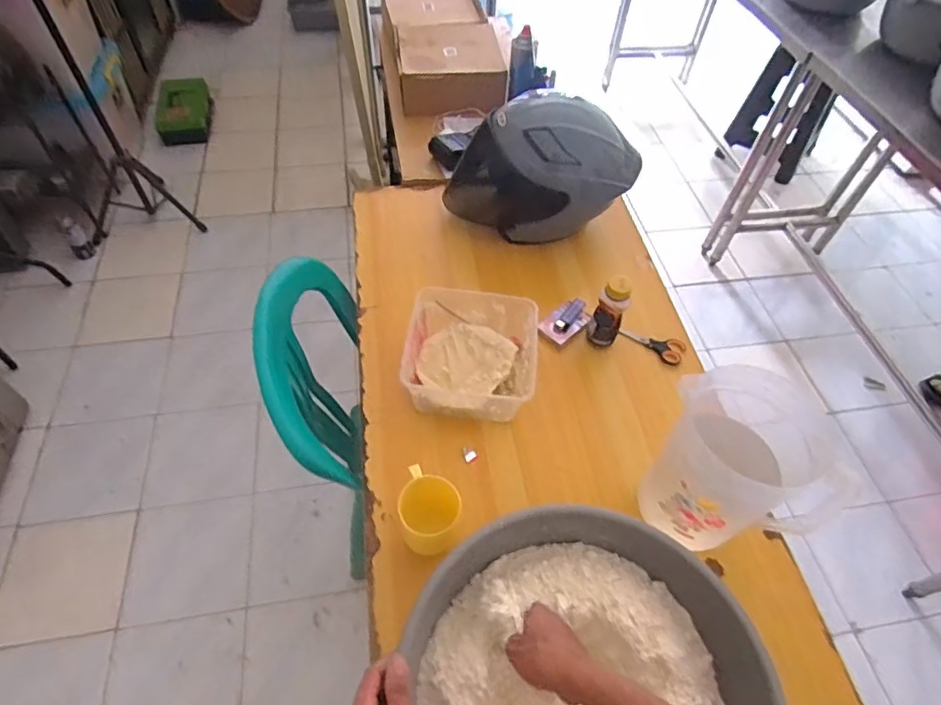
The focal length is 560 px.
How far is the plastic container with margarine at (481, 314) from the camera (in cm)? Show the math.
Endpoints: (401, 355), (538, 354)
Physical span ≈ 22.2 cm
Apparent span = sqrt((538 - 401)^2 + (355 - 354)^2) = 137 px
Depth = focal length * physical span / apparent span = 560 * 22.2 / 137 = 90.7 cm
